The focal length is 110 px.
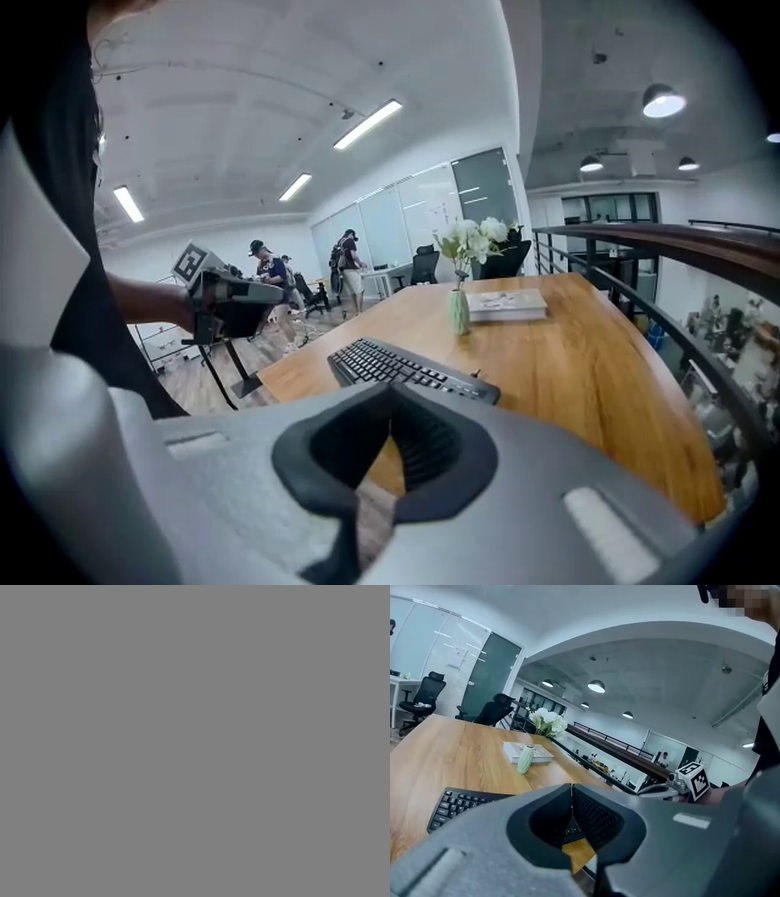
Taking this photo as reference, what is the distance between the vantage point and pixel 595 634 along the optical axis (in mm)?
1069

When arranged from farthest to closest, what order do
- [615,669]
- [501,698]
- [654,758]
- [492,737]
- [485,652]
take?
[654,758], [615,669], [485,652], [501,698], [492,737]

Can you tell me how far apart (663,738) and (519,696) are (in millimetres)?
7402

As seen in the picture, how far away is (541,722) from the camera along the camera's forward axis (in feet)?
1.321

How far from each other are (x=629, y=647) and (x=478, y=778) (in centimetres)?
339.5

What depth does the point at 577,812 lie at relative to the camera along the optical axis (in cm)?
9.9

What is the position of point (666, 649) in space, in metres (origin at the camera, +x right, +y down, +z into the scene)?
(1.866, -1.933, 1.792)

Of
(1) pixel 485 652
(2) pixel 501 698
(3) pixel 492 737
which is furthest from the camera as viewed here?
(1) pixel 485 652

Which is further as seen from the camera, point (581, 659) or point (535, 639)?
point (581, 659)

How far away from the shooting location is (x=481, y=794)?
22.4 cm

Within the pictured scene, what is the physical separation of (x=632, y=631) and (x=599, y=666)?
2.847 meters

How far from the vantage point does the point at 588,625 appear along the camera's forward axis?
1112mm

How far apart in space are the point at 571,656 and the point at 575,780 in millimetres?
4097

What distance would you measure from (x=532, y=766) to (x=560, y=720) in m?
0.292

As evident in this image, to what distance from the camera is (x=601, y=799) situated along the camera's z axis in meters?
0.075

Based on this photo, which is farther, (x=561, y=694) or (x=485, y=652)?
(x=561, y=694)

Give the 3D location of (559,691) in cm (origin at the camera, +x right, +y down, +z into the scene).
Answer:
(-123.7, -245.0, 523.7)

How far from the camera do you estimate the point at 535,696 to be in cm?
511.5

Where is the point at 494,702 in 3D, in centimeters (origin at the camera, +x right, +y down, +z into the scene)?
(-112.8, -46.3, 110.2)

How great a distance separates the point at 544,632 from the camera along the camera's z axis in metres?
2.044

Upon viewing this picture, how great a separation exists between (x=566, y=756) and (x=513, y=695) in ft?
17.711

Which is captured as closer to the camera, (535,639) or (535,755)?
(535,755)

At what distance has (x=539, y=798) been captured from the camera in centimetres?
7.4
